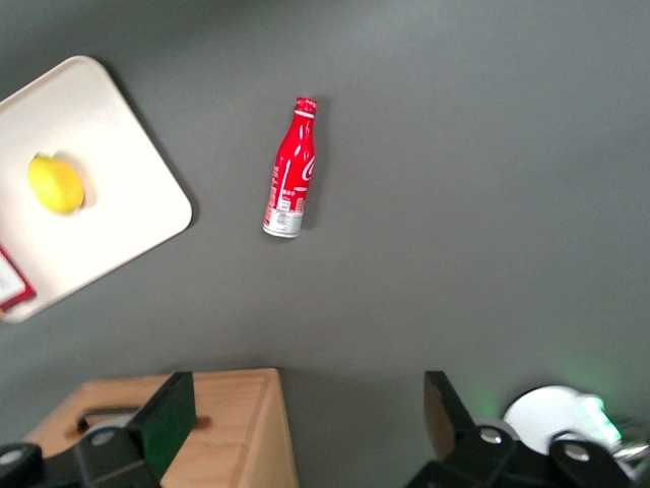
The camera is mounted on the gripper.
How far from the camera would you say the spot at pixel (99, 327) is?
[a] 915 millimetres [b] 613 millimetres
b
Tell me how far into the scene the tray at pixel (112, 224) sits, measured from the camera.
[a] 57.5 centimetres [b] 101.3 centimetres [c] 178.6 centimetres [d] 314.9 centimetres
a
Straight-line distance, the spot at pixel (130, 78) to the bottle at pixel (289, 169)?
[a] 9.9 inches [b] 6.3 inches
a
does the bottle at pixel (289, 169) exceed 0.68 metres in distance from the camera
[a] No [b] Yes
a
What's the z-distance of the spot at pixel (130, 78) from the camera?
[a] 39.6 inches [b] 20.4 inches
b
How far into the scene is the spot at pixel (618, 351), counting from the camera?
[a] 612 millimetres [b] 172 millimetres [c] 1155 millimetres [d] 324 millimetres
a
